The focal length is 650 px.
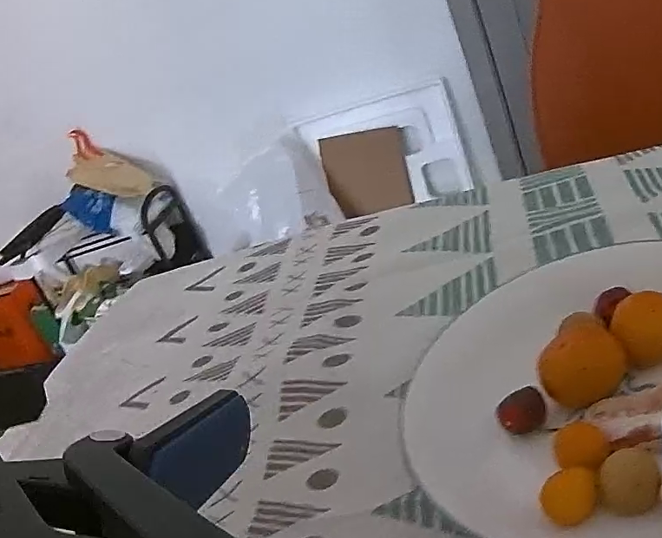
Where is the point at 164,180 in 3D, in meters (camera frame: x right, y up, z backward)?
(-0.558, 0.286, -2.095)

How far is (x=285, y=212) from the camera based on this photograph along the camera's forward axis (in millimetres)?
1779

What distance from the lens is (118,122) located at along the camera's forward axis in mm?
2023

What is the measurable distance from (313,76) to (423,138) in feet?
1.187

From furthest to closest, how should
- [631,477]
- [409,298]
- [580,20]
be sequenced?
[580,20]
[409,298]
[631,477]

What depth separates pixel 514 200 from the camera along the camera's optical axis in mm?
522

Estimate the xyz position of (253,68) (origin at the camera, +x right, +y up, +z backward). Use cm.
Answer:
(-23.8, 57.4, -182.4)

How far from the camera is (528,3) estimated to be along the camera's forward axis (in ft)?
5.027

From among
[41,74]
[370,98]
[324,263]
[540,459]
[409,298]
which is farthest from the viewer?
[41,74]

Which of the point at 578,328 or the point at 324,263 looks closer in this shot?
the point at 578,328

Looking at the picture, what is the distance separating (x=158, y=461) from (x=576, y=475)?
7.94 inches

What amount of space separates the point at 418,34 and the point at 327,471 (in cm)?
152.2

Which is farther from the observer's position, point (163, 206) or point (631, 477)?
point (163, 206)

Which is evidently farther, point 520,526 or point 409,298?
point 409,298

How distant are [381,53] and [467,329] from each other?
4.910ft

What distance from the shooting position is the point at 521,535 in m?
0.230

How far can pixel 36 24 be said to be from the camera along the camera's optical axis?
1904mm

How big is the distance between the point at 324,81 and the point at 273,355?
4.799ft

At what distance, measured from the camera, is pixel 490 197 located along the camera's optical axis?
1.786 ft

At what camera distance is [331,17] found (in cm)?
169.2

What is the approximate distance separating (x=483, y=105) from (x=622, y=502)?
1.604 meters

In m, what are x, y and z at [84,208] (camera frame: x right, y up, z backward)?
(-0.790, 0.181, -1.956)

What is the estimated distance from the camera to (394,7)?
1.636 metres
